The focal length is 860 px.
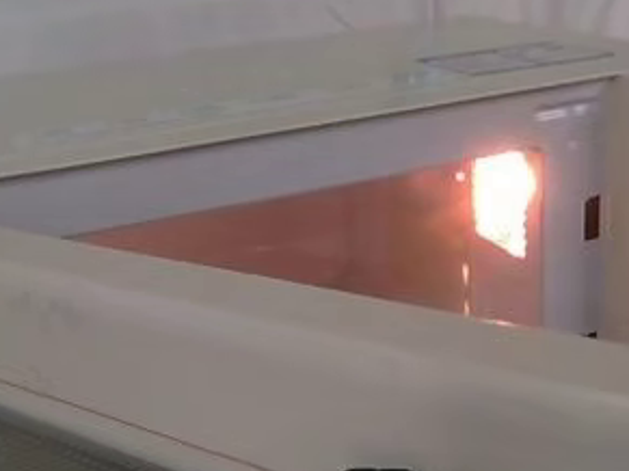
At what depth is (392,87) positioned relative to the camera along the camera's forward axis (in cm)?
41.6

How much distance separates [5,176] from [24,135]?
0.187 ft

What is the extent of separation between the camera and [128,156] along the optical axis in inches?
13.37

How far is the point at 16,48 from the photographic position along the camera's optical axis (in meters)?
0.626

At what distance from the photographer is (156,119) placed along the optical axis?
1.267 feet

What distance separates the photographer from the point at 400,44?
1.778ft

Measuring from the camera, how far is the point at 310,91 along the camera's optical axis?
42.2 cm

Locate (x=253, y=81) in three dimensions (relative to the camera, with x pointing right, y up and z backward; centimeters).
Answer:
(-3.2, 8.3, -45.4)

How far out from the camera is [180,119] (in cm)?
38.3

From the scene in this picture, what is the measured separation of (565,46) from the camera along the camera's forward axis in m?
0.494

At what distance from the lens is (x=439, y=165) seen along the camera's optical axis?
1.313 ft

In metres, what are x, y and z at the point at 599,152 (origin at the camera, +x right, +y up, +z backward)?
(0.143, 0.042, -0.424)

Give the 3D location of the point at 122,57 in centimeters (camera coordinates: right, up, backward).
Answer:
(-14.7, 13.6, -65.0)
